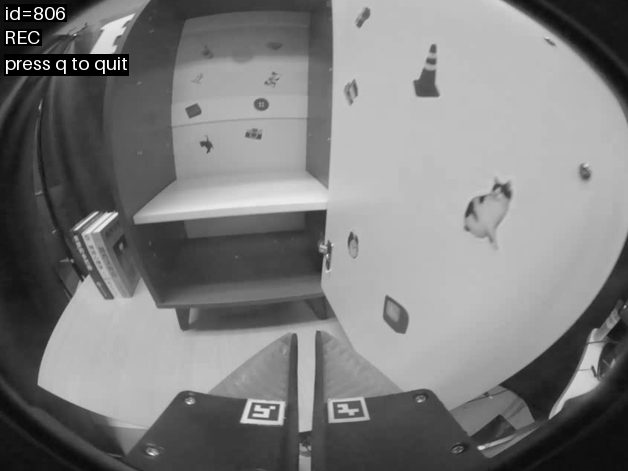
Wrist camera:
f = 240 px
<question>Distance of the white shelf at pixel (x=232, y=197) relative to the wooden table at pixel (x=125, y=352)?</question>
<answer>around 46.4 cm</answer>
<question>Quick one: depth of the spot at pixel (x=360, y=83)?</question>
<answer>around 23.7 cm</answer>
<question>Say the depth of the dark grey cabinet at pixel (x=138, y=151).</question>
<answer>around 33.1 cm</answer>
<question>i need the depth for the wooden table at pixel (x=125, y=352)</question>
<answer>around 35.2 cm</answer>
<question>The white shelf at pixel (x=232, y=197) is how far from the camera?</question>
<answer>around 40.9 cm</answer>
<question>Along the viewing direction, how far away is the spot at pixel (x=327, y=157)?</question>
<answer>around 43.4 cm</answer>
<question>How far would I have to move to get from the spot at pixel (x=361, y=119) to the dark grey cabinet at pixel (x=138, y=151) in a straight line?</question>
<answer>around 37.8 cm</answer>
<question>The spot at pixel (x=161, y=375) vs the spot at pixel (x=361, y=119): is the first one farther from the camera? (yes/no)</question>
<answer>yes</answer>
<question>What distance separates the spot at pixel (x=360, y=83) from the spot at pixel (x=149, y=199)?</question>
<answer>around 42.5 cm</answer>
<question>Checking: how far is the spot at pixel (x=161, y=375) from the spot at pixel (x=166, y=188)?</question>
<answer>around 46.6 cm</answer>
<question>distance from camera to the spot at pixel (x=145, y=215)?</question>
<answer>around 32.5 cm</answer>
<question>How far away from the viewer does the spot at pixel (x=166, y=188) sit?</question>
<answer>around 47.8 cm</answer>
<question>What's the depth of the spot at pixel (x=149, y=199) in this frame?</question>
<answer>around 38.9 cm</answer>
